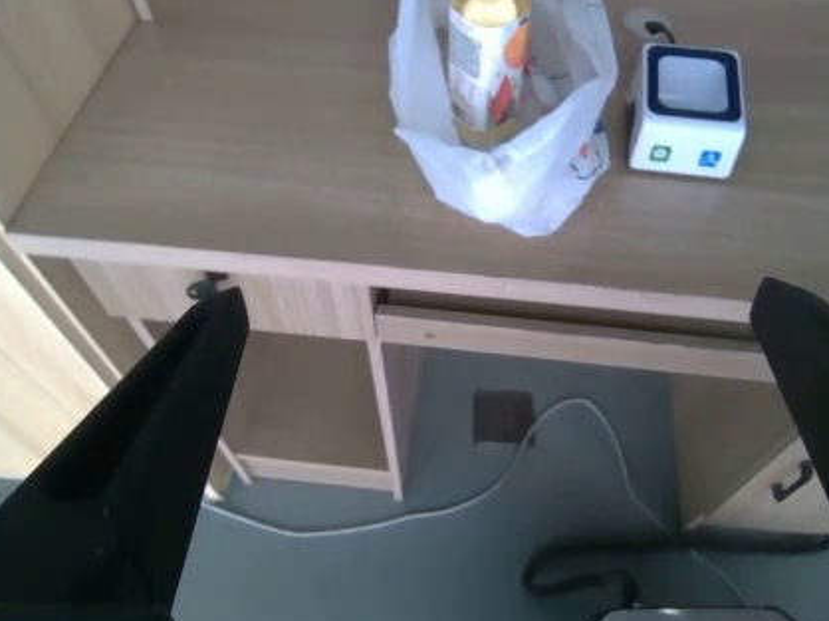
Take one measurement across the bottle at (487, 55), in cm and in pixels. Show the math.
True span ≈ 6.6 cm
Edges: (449, 54), (527, 58)
Span in the image = √((527 − 449)² + (58 − 54)²) = 78 px
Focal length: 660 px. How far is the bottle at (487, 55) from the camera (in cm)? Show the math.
Distance = focal length × true span / span in the image = 660 × 6.6 / 78 = 55.8 cm
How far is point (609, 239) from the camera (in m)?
0.55
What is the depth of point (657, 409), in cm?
120.3
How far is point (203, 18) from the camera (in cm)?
73.2
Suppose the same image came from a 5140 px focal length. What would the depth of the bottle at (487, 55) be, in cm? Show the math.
Distance = focal length × true span / span in the image = 5140 × 6.6 / 78 = 434.9 cm
